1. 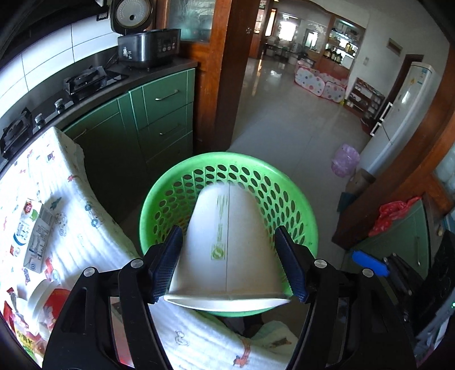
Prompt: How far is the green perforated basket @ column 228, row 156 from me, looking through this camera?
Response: About 0.322 metres

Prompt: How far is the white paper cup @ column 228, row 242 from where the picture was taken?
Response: About 0.086 metres

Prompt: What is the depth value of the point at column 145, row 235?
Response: About 0.209 metres

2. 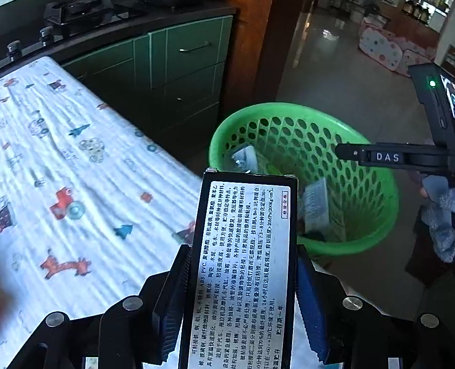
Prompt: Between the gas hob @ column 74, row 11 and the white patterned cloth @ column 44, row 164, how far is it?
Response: About 0.715 metres

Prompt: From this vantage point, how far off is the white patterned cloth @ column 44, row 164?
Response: About 0.265 metres

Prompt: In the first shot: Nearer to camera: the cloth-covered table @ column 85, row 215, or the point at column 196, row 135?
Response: The cloth-covered table @ column 85, row 215

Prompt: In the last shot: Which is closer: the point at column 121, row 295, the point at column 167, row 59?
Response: The point at column 121, row 295

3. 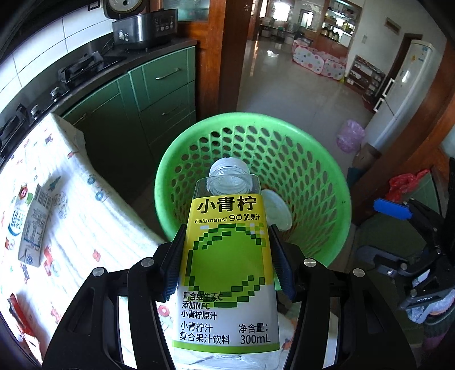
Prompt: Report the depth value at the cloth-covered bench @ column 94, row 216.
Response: About 0.151 metres

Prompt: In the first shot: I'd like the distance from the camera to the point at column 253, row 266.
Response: About 0.078 metres

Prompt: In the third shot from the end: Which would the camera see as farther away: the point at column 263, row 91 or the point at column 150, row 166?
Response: The point at column 263, row 91

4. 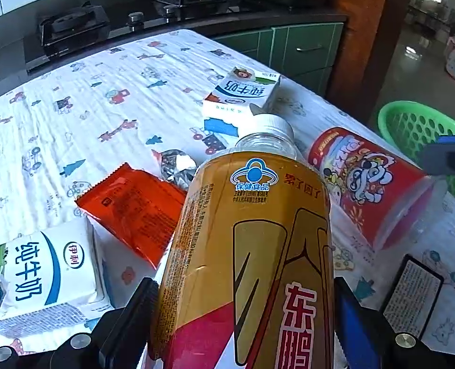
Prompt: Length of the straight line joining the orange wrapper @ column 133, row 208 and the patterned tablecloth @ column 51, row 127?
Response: About 0.222 metres

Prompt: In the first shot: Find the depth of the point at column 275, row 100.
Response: About 2.300 metres

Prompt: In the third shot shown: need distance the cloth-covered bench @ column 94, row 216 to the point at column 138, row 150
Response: About 0.731 metres

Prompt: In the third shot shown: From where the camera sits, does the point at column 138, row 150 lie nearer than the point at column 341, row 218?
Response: No

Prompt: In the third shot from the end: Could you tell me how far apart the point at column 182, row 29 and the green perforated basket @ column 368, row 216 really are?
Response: About 0.785 metres

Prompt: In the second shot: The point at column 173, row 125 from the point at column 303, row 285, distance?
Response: About 1.047 metres

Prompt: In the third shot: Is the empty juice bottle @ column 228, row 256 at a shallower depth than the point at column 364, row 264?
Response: Yes

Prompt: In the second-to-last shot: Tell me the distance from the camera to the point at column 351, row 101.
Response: About 2.218 metres

